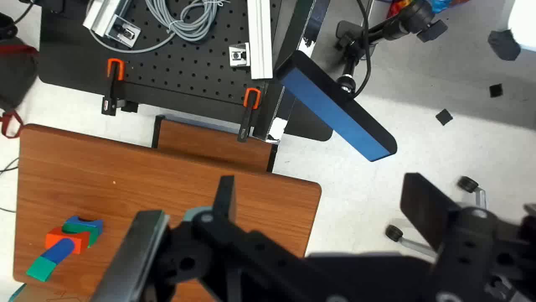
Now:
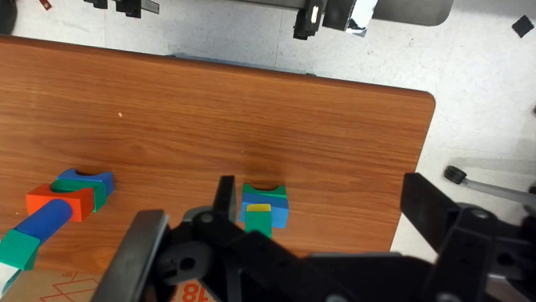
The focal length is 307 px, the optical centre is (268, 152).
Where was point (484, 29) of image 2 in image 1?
[414, 117]
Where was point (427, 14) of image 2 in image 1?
[319, 134]
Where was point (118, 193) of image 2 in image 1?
[105, 235]
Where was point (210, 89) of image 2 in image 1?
[175, 171]
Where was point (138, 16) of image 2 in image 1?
[136, 111]
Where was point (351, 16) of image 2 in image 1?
[269, 133]
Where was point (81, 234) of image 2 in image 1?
[74, 262]
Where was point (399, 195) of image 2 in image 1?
[299, 250]
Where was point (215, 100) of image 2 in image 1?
[178, 178]
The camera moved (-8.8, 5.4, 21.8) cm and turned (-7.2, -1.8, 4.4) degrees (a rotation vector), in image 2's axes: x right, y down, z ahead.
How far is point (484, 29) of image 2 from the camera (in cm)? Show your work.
Match in image 1: (414, 117)
Lens distortion: small
With the camera's turn undone = (414, 117) rotated by (7.2, 1.8, -4.4) degrees = (425, 64)
Shift in x = 425 - 484 = -59 px
Pixels from centre = 425 - 268 = 157 px
Depth = (focal length * move right - pixels from centre * move ahead) / shift = (307 * (-8.8) - 157 * 21.8) / (-59) = (-2701.6 - 3422.6) / (-59) = -6124.2 / (-59) = 103.8 cm
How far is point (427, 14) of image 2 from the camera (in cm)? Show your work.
Match in image 1: (319, 134)
Lens distortion: small
With the camera's turn undone = (319, 134) rotated by (7.2, 1.8, -4.4) degrees = (327, 90)
Shift in x = 327 - 427 = -100 px
Pixels from centre = 327 - 268 = 59 px
Depth = (focal length * move right - pixels from centre * move ahead) / shift = (307 * (-8.8) - 59 * 21.8) / (-100) = (-2701.6 - 1286.2) / (-100) = -3987.8 / (-100) = 39.9 cm
